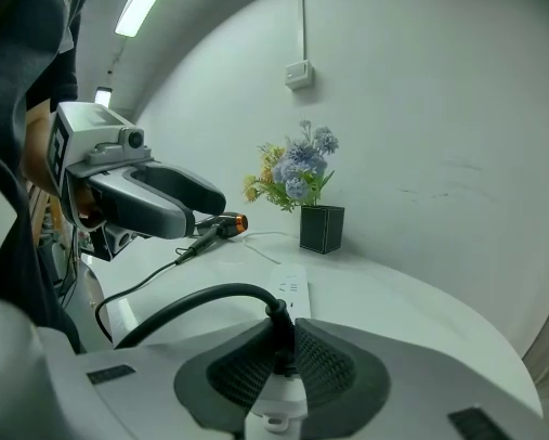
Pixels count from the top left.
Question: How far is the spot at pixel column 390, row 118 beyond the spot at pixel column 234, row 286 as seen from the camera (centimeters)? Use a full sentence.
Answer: The range offset of the spot at pixel column 390, row 118 beyond the spot at pixel column 234, row 286 is 28 centimetres.

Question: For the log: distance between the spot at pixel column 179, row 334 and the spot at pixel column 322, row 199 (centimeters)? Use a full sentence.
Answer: The estimated distance from the spot at pixel column 322, row 199 to the spot at pixel column 179, row 334 is 51 centimetres.

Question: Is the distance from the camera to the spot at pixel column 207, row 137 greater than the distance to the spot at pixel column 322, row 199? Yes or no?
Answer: yes

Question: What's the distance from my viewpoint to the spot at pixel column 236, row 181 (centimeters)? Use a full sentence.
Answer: From where the picture was taken, the spot at pixel column 236, row 181 is about 75 centimetres away.

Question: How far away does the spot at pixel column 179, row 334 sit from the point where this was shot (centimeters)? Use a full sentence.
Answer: Relative to the camera, the spot at pixel column 179, row 334 sits at a depth of 15 centimetres.

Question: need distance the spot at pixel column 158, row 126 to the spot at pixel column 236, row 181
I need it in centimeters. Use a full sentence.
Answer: In the real scene, the spot at pixel column 158, row 126 and the spot at pixel column 236, row 181 are separated by 134 centimetres, point to point.

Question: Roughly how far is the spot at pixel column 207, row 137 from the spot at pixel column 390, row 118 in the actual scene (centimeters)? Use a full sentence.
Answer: As the crow flies, the spot at pixel column 207, row 137 to the spot at pixel column 390, row 118 is 87 centimetres.

